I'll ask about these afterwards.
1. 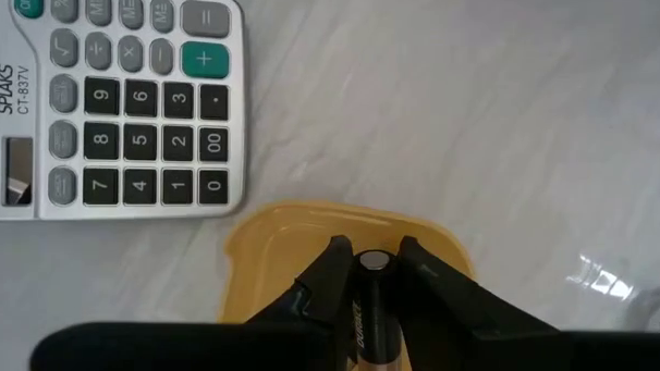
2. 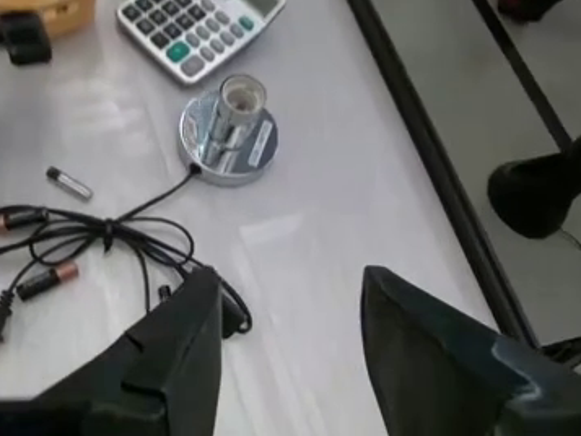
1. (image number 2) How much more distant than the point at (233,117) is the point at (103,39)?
7.3 cm
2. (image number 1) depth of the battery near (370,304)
9.0 cm
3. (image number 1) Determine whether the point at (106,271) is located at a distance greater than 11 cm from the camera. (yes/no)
yes
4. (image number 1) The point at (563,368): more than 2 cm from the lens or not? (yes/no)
yes
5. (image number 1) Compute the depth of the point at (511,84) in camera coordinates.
21.2 cm
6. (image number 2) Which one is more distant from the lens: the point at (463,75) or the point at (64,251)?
the point at (463,75)
